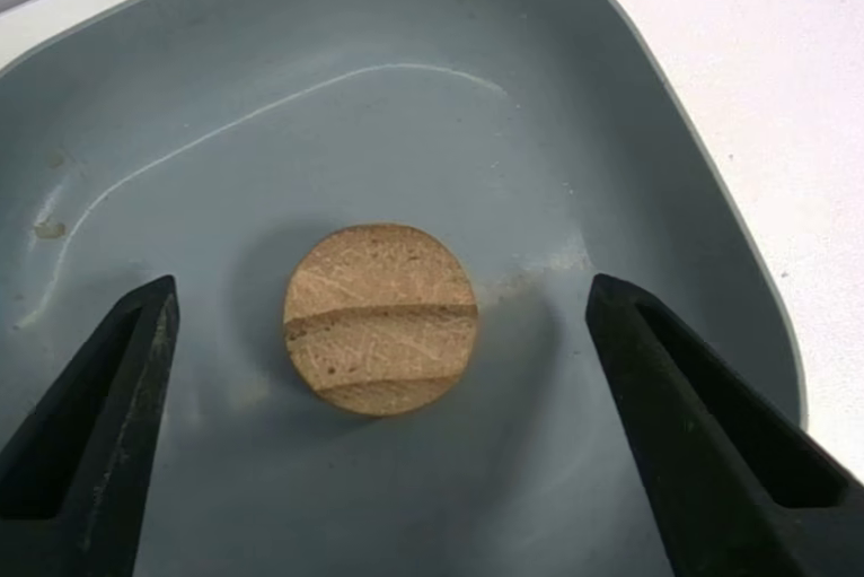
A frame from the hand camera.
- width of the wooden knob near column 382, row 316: 0.03 meters
